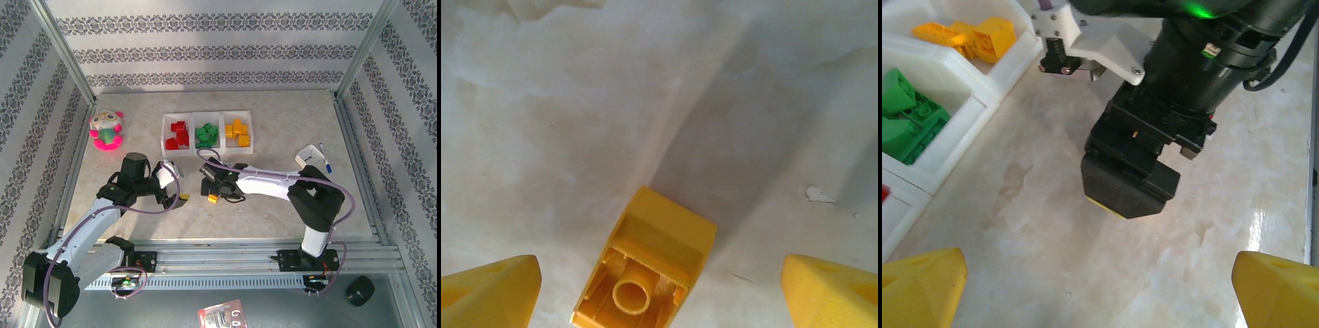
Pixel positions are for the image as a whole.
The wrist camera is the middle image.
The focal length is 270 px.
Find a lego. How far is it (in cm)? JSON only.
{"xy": [645, 266], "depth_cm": 9.1}
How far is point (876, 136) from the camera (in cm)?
8.9
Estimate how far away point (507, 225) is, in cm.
12.3
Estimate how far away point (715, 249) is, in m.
0.106
